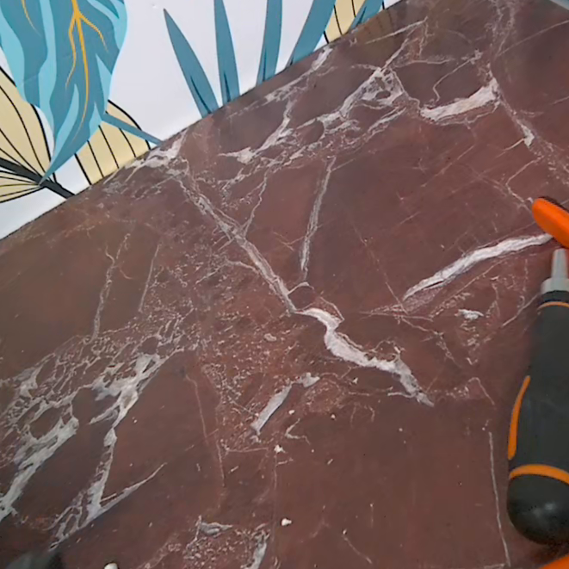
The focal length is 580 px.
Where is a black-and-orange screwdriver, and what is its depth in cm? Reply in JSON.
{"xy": [547, 423], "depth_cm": 26.4}
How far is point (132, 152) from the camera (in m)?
0.635
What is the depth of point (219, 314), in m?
0.428
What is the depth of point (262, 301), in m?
0.420
